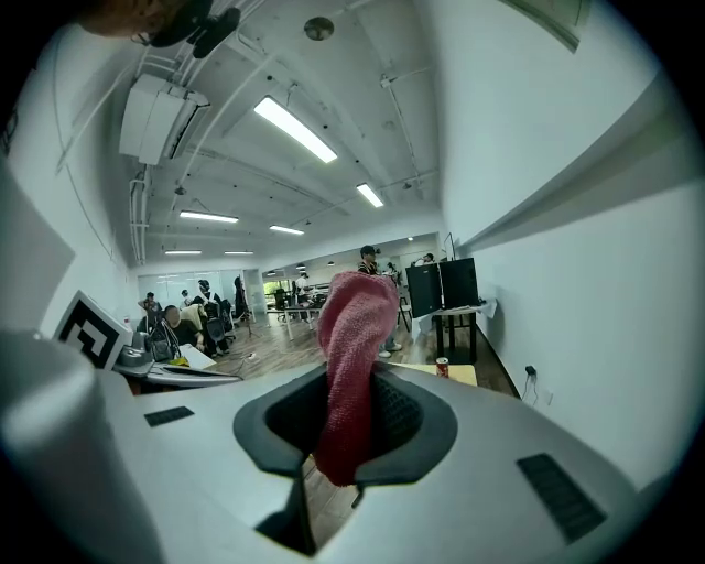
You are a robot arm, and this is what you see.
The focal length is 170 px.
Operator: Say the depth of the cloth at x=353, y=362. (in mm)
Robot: About 84 mm
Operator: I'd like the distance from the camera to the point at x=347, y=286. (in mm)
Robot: About 123 mm
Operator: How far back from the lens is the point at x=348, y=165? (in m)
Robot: About 2.852 m
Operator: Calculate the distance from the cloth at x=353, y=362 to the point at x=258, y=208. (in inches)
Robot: About 199.7 in
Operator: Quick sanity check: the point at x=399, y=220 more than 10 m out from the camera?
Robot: No
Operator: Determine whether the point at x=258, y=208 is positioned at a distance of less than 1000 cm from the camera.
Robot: Yes
